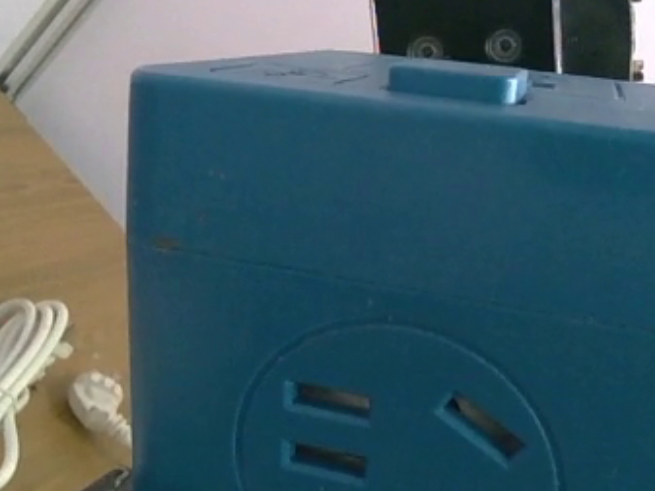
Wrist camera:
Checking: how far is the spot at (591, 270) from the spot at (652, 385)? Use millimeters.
12
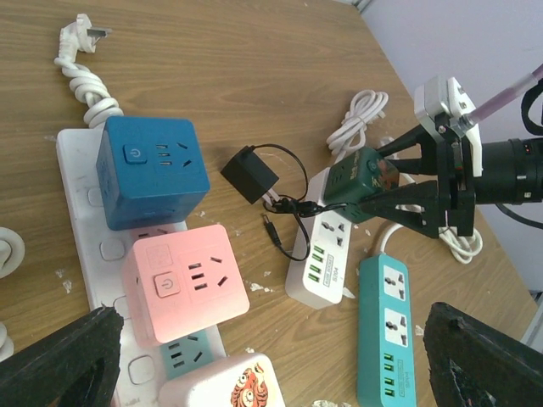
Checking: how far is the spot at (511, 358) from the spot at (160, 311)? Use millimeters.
159
